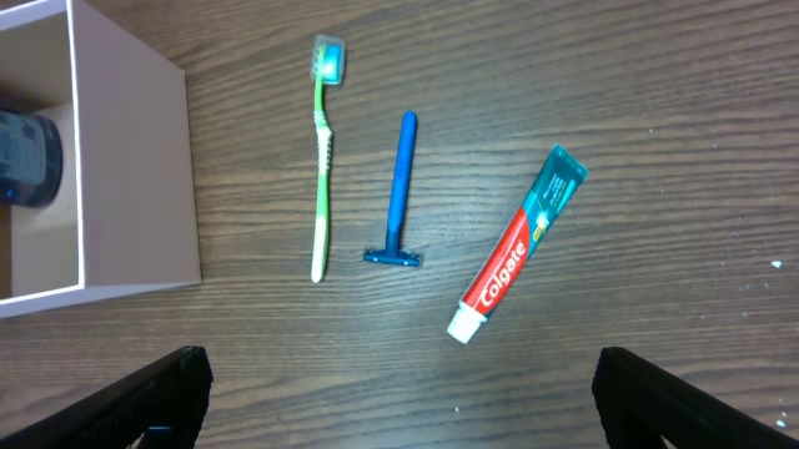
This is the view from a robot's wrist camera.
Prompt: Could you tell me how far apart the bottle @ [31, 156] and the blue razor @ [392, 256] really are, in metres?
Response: 0.307 m

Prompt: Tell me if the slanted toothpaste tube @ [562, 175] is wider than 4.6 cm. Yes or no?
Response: no

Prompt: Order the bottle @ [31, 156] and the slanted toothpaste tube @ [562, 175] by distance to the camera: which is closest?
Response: That's the slanted toothpaste tube.

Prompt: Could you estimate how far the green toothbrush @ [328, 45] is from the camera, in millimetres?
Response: Looks like 316 mm.

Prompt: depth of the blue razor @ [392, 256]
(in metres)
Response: I'd say 0.289 m.

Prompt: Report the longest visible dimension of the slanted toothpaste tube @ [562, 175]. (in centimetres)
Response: It measures roughly 14.5 cm.

